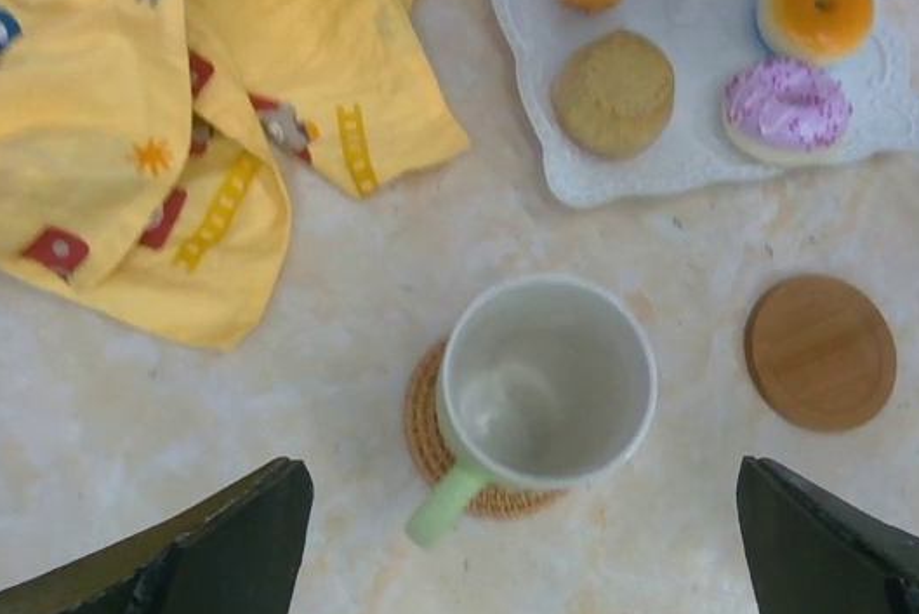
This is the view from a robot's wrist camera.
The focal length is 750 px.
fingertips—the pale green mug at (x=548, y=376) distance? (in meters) Close to 0.226m.
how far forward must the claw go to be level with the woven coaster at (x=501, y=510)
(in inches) 4.3in.
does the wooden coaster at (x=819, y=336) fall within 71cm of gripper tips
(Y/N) Y
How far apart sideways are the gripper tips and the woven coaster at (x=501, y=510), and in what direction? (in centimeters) Close to 1.0cm left.
